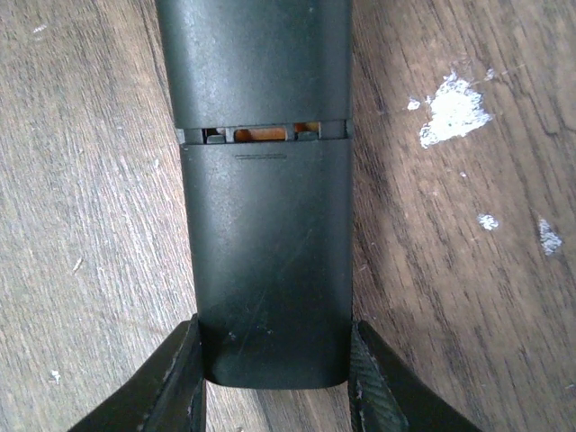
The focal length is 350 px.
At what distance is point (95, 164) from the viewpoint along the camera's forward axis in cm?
11.0

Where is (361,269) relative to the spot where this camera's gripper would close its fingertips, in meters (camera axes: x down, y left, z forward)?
(-0.019, -0.020, 0.007)

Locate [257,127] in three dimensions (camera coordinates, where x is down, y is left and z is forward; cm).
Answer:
(-1.9, 0.6, 7.4)

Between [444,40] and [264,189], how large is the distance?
0.069 meters

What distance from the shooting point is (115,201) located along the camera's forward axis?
0.361 feet

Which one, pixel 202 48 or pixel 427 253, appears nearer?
pixel 202 48

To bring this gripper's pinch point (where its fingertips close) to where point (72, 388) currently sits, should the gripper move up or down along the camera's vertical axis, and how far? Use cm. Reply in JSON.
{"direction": "down", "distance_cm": 2.2}

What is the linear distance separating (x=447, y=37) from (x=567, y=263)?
2.79 inches

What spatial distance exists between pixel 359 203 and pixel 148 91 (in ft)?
0.239

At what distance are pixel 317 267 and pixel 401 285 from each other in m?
0.035

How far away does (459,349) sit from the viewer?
0.327 ft

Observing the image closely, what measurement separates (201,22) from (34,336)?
0.112 m

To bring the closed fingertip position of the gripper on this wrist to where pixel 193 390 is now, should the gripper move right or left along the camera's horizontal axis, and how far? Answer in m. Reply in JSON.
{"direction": "left", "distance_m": 0.017}

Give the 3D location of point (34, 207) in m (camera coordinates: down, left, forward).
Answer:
(-0.003, 0.082, 0.113)

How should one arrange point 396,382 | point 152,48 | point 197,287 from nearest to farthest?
point 396,382 → point 197,287 → point 152,48

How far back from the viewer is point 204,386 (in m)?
0.062

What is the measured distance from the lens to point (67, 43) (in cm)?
11.0

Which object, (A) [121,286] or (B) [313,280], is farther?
(A) [121,286]

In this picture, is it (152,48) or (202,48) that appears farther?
(152,48)

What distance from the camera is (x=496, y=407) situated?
0.099m

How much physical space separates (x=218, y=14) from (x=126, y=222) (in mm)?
69

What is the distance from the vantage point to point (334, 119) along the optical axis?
0.073 meters

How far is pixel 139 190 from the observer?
0.109 meters

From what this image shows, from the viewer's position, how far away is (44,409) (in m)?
0.115

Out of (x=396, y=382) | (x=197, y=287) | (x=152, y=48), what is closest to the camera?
(x=396, y=382)

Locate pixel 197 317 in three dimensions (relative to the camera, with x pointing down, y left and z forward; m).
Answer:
(0.026, 0.023, 0.090)

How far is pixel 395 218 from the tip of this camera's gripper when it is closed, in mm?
45
